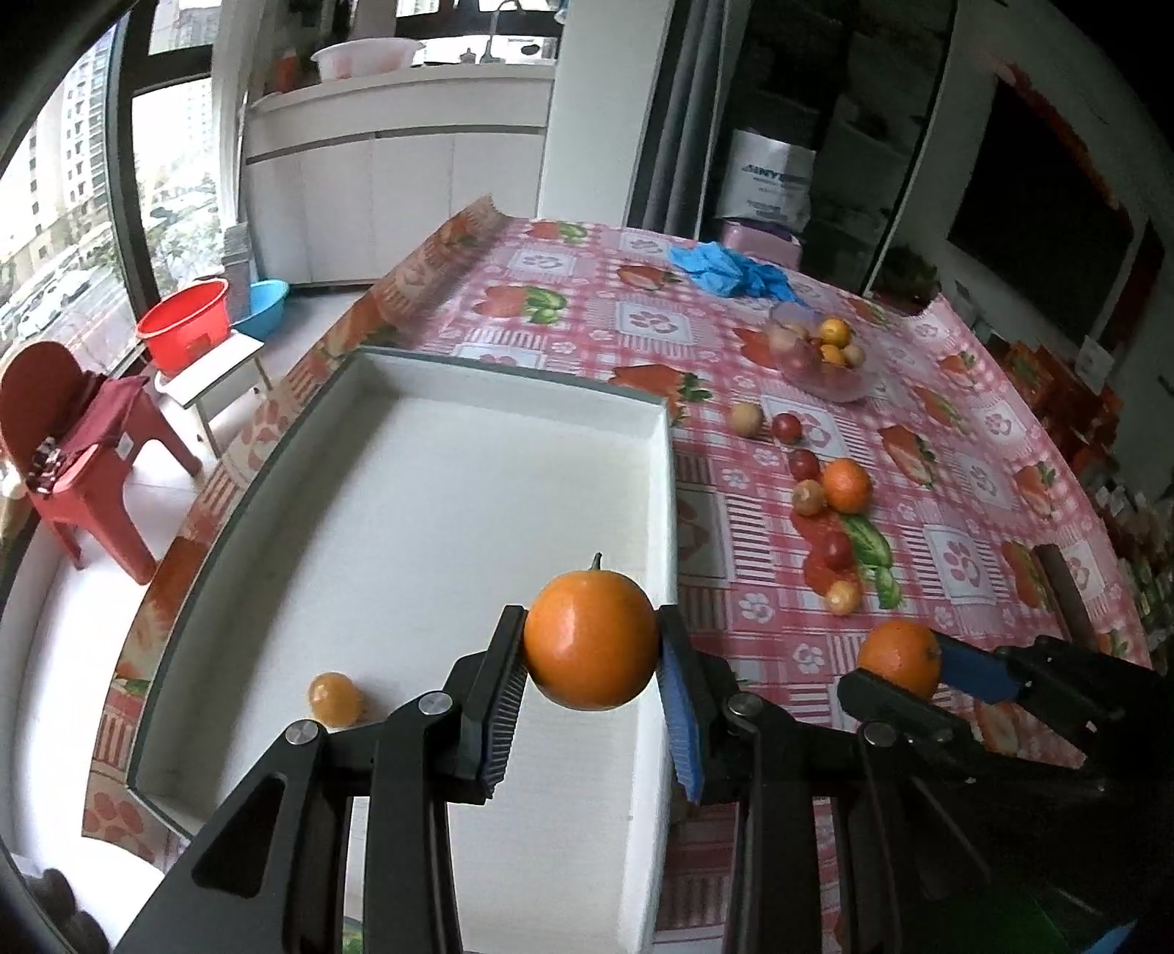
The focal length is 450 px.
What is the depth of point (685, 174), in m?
1.020
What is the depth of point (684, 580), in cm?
23.3
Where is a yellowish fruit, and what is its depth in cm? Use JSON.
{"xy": [833, 329], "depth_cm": 38.1}
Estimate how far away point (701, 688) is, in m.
0.084
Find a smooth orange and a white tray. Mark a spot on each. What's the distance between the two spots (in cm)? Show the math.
Smooth orange: at (588, 637), depth: about 9.7 cm
White tray: at (430, 492), depth: about 24.0 cm
Offset across the image: about 9.6 cm
Depth offset = 24.0 - 9.7 = 14.3 cm
Distance = sqrt(offset across the image^2 + depth offset^2) = sqrt(9.6^2 + 14.3^2) = 17.2 cm
